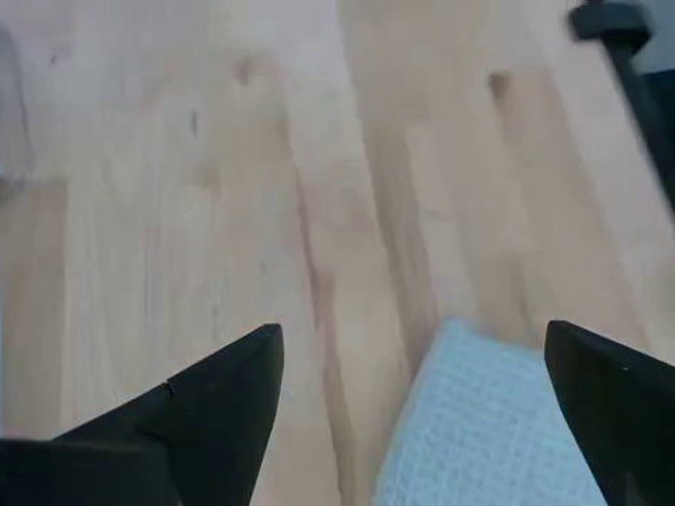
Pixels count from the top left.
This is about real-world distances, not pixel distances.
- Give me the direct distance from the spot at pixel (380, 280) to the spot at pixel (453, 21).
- ~203 mm
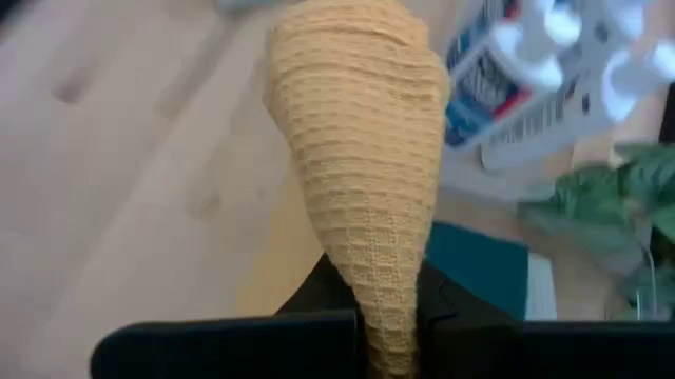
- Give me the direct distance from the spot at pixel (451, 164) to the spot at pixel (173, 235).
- ~308 mm
